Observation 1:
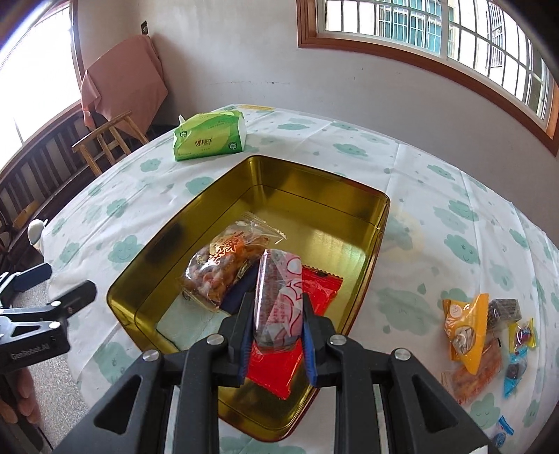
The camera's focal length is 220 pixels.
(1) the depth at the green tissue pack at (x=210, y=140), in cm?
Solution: 33.6
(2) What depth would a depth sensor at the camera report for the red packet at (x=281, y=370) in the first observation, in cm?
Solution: 13.6
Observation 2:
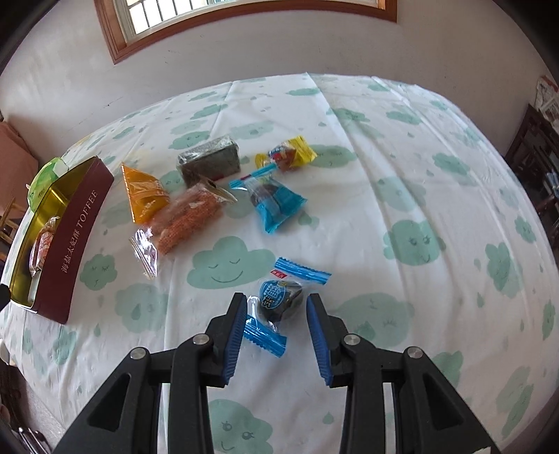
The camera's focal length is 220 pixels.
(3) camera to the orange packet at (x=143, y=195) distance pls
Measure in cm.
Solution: 16.8
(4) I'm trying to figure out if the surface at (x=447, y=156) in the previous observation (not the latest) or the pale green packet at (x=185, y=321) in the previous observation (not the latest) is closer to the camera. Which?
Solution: pale green packet at (x=185, y=321) in the previous observation (not the latest)
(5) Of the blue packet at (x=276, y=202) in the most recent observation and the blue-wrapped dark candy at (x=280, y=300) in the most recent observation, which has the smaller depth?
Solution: blue-wrapped dark candy
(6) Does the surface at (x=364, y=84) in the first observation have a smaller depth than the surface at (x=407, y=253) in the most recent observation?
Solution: no
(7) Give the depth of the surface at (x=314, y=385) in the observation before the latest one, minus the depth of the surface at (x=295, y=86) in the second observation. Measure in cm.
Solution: -28.4
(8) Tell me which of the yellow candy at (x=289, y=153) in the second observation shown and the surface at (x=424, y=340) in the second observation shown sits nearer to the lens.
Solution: surface at (x=424, y=340) in the second observation shown
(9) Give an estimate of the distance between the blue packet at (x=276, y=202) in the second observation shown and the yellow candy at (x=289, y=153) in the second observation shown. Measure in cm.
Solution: 6.0
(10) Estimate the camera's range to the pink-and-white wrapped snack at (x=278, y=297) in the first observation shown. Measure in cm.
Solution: 10.0
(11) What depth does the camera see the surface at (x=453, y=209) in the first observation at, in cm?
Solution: 25.5
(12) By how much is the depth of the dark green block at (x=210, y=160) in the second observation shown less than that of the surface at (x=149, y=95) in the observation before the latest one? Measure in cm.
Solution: 127.1
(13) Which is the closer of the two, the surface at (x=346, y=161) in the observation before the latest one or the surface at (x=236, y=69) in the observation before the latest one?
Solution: surface at (x=346, y=161) in the observation before the latest one
